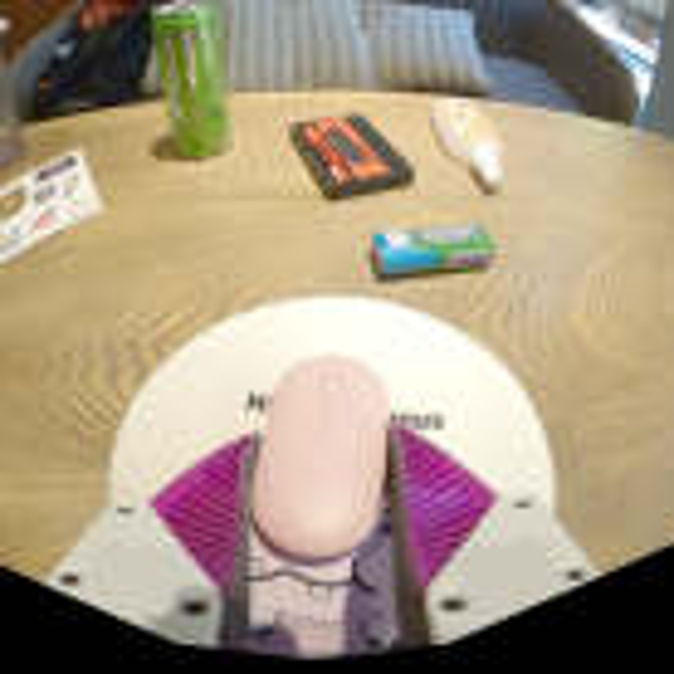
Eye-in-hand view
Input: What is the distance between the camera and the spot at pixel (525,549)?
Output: Roughly 8.2cm from the viewpoint.
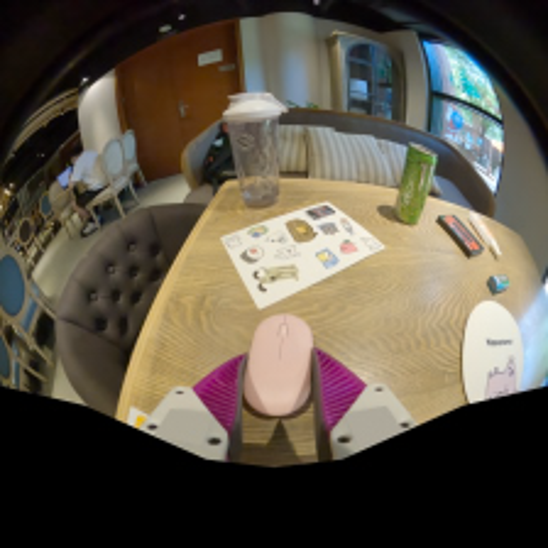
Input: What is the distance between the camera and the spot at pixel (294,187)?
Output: Roughly 43.8cm from the viewpoint.
